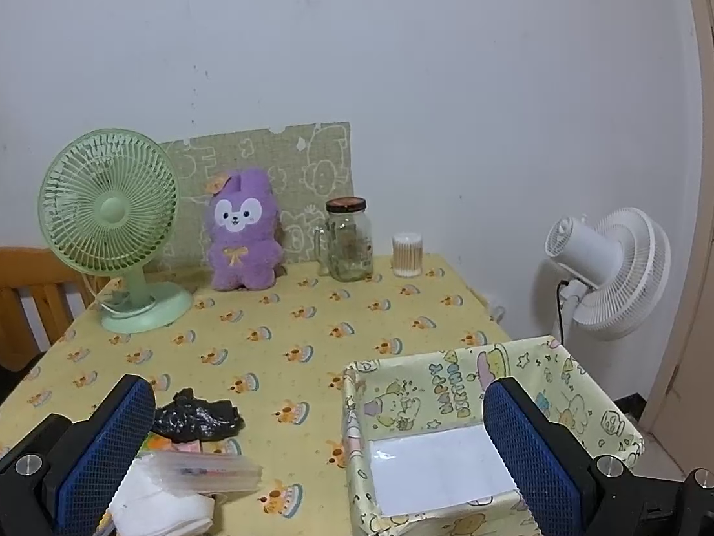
- In this photo, which way should my eyes move to go from the green fan at (107, 201) to the purple plush, left or right? Return JSON.
- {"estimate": "right"}
- If this photo were mirrored left-to-right, would the green fan at (107, 201) then appear to the left of the purple plush? Return JSON.
- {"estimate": "no"}
